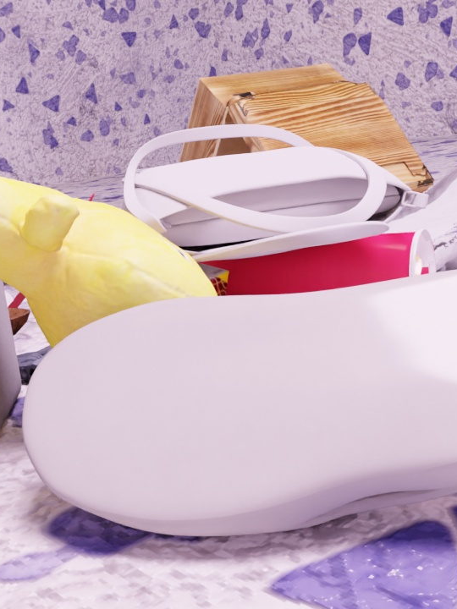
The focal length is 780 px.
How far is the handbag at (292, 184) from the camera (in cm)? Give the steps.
Opposite edges: (126, 209), (399, 178)
Actual size ≈ 18.4 cm
Apparent size = sqrt((399 - 126)^2 + (209 - 178)^2) = 275 px
Depth = focal length * actual size / apparent size = 780 * 18.4 / 275 = 52.2 cm
